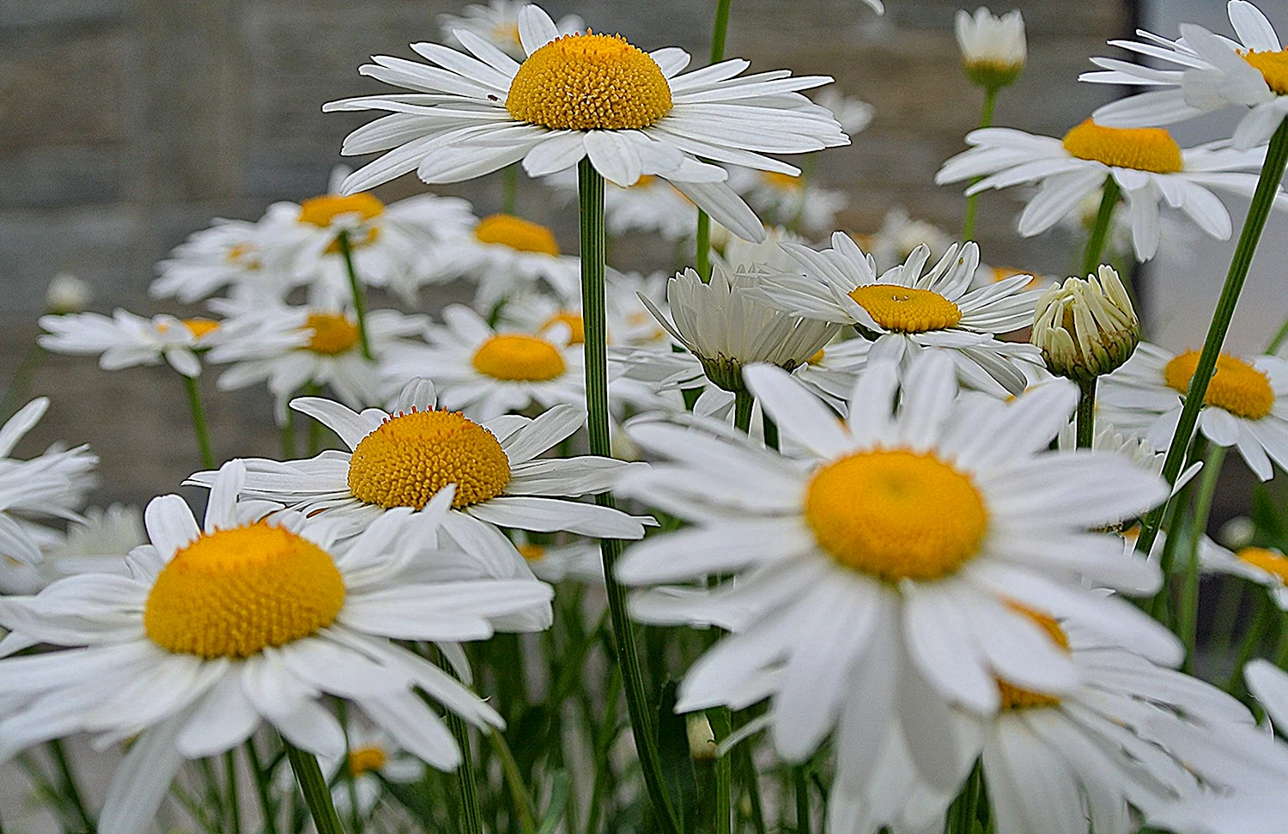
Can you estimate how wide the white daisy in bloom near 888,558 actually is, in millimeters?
61 millimeters

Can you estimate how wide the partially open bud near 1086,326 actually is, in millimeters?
17 millimeters

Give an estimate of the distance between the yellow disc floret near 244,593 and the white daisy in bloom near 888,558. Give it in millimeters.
83 millimeters

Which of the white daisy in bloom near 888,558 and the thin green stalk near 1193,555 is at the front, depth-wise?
The white daisy in bloom

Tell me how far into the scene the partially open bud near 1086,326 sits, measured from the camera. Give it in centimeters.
27.0 centimeters

